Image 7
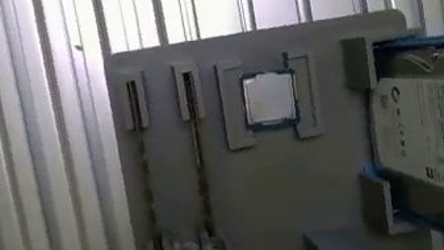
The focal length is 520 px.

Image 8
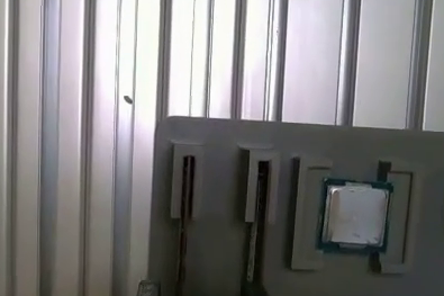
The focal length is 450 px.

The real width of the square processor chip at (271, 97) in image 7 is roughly 3.3 cm.
